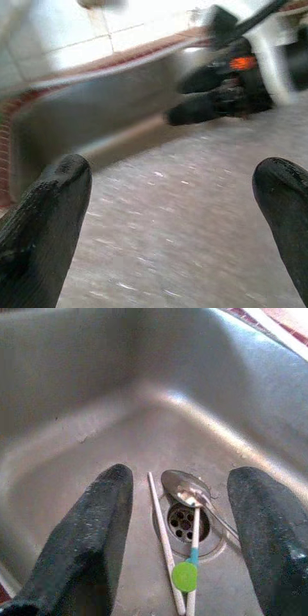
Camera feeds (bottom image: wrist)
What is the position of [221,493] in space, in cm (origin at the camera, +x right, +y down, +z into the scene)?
(8.2, 3.9, 31.3)

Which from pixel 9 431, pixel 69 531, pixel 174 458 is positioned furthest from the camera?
pixel 174 458

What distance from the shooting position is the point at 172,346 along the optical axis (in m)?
0.318

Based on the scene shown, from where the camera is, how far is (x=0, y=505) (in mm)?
257

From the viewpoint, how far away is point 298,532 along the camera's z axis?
60mm

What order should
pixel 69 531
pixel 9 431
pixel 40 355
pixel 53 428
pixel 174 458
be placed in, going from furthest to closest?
pixel 174 458 > pixel 53 428 > pixel 9 431 > pixel 40 355 > pixel 69 531

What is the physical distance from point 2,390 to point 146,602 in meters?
0.229

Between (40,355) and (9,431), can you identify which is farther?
(9,431)

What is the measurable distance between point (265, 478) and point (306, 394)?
23.1cm

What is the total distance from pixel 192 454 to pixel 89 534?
0.288m

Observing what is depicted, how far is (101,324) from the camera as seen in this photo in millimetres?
262

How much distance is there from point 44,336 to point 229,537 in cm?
27.0

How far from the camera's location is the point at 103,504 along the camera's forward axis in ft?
0.228

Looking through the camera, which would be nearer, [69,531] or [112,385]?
[69,531]

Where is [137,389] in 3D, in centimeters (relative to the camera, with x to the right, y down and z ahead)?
(-2.3, -10.0, 35.4)

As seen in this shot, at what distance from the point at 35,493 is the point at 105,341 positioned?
18.1 centimetres

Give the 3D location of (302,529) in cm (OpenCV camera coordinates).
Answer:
(3.6, 1.6, 6.1)

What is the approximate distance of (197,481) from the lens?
315mm

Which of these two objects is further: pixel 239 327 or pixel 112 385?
pixel 112 385

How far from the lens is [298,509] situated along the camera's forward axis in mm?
68

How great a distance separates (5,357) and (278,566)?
0.238 metres

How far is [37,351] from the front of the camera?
227 mm

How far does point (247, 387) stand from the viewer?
300 mm
